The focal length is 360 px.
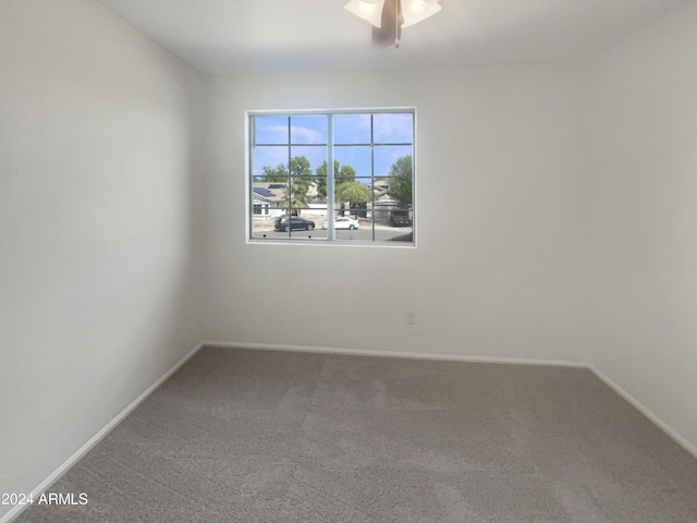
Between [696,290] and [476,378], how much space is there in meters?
1.38

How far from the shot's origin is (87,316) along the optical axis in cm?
189

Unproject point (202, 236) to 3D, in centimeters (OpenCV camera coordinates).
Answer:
(-126, -21, 311)

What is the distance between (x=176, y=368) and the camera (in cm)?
279

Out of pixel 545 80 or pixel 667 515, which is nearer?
pixel 667 515

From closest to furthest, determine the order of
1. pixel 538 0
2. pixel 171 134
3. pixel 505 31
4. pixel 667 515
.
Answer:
1. pixel 667 515
2. pixel 538 0
3. pixel 505 31
4. pixel 171 134

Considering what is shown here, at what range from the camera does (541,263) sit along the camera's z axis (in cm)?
283

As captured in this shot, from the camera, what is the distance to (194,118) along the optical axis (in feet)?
9.55

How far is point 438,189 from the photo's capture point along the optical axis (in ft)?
9.39

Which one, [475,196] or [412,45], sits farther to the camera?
[475,196]

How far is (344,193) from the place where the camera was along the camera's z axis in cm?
314

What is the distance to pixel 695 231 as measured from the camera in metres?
1.89

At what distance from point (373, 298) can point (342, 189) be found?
3.19ft

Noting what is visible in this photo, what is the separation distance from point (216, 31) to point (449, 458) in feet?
9.16

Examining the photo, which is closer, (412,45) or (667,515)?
(667,515)

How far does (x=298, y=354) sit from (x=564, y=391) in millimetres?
1995

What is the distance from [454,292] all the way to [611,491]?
5.15ft

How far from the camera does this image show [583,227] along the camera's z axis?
9.06 ft

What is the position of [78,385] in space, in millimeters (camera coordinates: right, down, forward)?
(-1384, 635, 1858)

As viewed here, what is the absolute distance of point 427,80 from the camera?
9.25 ft

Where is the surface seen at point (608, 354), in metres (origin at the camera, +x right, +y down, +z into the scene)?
(1.87, 0.67, 2.61)

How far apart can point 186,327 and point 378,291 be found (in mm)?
1597

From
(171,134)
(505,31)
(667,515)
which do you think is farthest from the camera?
(171,134)
